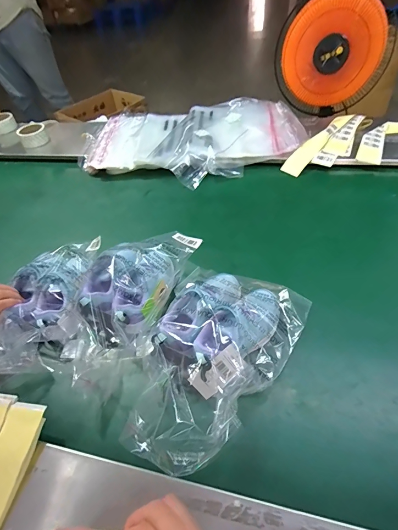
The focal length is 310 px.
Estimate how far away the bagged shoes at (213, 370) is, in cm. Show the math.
Edges: (267, 282), (160, 470)
Actual size ≈ 33.0 cm
Size in pixels = sqrt((267 - 160)^2 + (470 - 282)^2) = 216 px
Depth = focal length * actual size / size in pixels = 310 * 33.0 / 216 = 47.4 cm
